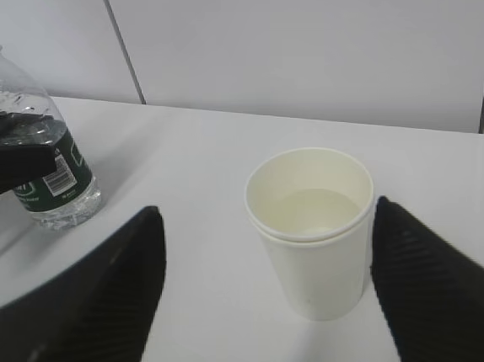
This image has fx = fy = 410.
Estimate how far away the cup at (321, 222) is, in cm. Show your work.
Physical size ≈ 10.3 cm
Opposite edges: (289, 151), (358, 300)
Apparent size = √((358 - 289)² + (300 - 151)²) = 164 px
Depth = focal length · physical size / apparent size = 410 · 10.3 / 164 = 25.8 cm
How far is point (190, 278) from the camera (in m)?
0.305
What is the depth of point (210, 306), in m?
0.283
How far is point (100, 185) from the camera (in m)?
0.416
